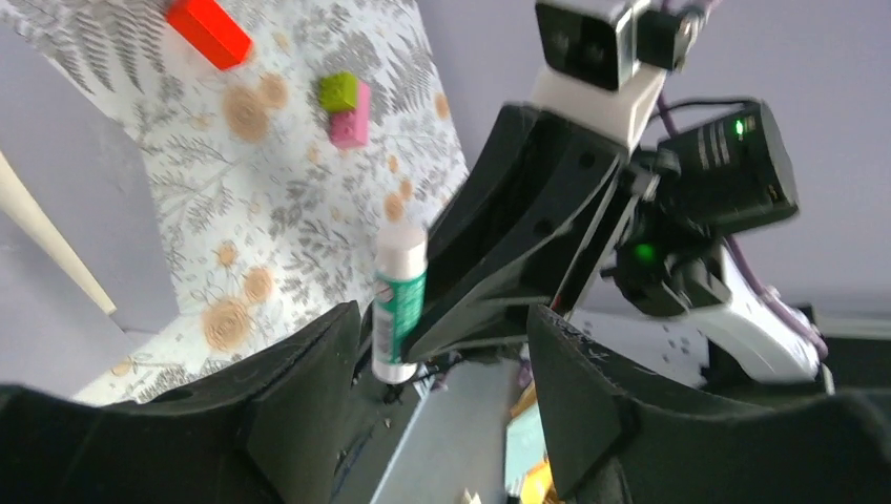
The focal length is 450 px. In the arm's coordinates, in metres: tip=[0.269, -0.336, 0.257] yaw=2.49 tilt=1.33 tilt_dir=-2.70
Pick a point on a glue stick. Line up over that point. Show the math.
Glue stick: pixel (399, 294)
Where the gripper would land: (83, 320)
Gap right in the picture: about 0.011 m
Gap up in the picture: about 0.007 m
Picture right, in the arm's axes = (cos(yaw), sin(yaw)) = (cos(2.49), sin(2.49)) = (-0.795, 0.606)
Picture up, in the arm's axes = (-sin(yaw), cos(yaw)) = (-0.606, -0.795)
Move = gap right * picture right + gap up * picture up = 0.011 * (-0.795, 0.606) + 0.007 * (-0.606, -0.795) = (-0.013, 0.001) m
Goal = tip + move = (0.269, -0.336) + (-0.013, 0.001) = (0.256, -0.335) m
Distance to move = sqrt((-0.013)^2 + 0.001^2) = 0.013 m
Already lined up (within 0.02 m)? 0.013 < 0.02, so yes
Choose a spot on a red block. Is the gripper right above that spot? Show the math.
Red block: pixel (210, 32)
Where the gripper would land: (83, 320)
Gap right in the picture: about 0.044 m
Gap up in the picture: about 0.205 m
Picture right, in the arm's axes = (cos(yaw), sin(yaw)) = (cos(2.49), sin(2.49)) = (-0.795, 0.606)
Picture up, in the arm's axes = (-sin(yaw), cos(yaw)) = (-0.606, -0.795)
Move = gap right * picture right + gap up * picture up = 0.044 * (-0.795, 0.606) + 0.205 * (-0.606, -0.795) = (-0.159, -0.136) m
Goal = tip + move = (0.269, -0.336) + (-0.159, -0.136) = (0.110, -0.472) m
Distance to move = sqrt((-0.159)^2 + (-0.136)^2) = 0.209 m
Lined up (within 0.02 m)? 0.209 >= 0.02, so no
